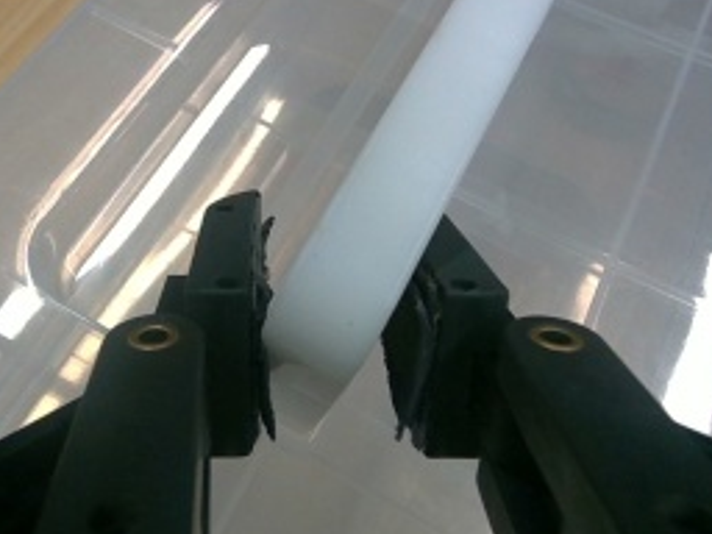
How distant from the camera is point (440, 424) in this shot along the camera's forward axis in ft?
0.29

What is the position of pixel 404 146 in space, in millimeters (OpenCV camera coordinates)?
(7, -19, 96)

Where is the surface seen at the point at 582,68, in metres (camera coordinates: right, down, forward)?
(0.136, -0.121, 0.384)

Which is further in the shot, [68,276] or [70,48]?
[70,48]

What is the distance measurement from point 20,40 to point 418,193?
359 millimetres

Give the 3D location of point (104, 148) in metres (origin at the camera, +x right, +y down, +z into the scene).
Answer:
(-0.143, -0.067, 0.325)

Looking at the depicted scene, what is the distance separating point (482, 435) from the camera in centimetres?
8.8

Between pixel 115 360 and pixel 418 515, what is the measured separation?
0.23m

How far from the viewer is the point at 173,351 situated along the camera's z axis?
0.07m

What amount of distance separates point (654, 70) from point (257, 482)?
333mm

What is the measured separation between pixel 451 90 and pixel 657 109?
324 millimetres

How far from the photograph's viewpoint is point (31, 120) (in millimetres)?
326

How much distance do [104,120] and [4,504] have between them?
31.5 cm

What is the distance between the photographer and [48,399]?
0.27 m

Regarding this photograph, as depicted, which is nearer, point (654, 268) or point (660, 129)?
point (654, 268)

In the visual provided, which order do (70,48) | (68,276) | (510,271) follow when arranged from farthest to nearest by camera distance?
(70,48) > (510,271) > (68,276)

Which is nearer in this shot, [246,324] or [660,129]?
[246,324]

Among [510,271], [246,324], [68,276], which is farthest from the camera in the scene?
[510,271]

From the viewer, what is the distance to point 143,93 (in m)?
0.34

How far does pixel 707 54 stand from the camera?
1.307 ft

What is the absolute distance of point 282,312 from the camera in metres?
0.09

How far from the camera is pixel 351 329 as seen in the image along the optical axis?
0.09m
